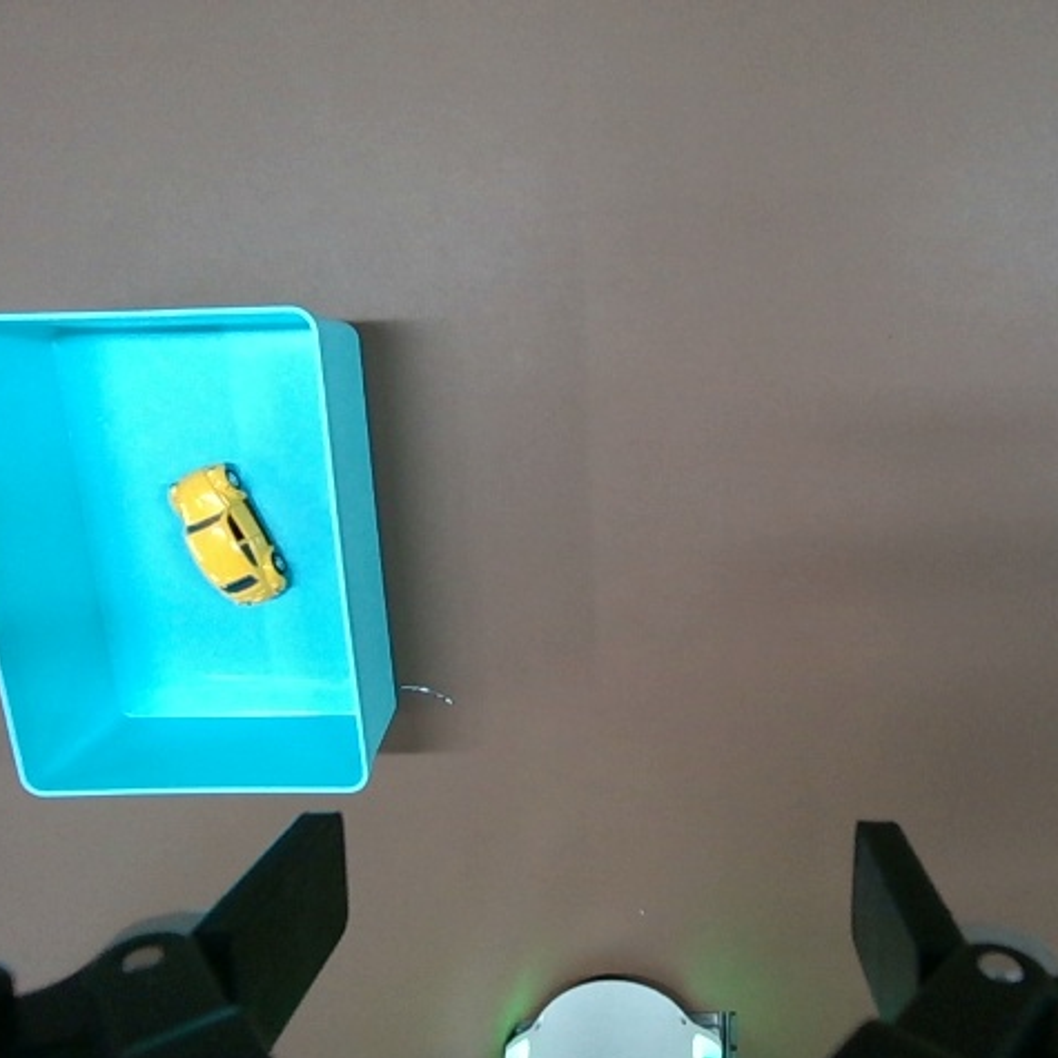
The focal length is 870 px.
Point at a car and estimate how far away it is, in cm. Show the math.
Location: (230, 544)
Edge pixels: (194, 473), (260, 602)
Size in pixels = √((260 − 194)² + (602 − 473)²) = 145 px
Actual size ≈ 10.3 cm
Distance = focal length × actual size / size in pixels = 870 × 10.3 / 145 = 61.8 cm
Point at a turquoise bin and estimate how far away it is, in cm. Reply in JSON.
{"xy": [145, 684], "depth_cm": 67.9}
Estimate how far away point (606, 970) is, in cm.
74.1
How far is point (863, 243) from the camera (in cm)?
59.3
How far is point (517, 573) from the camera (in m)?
0.653
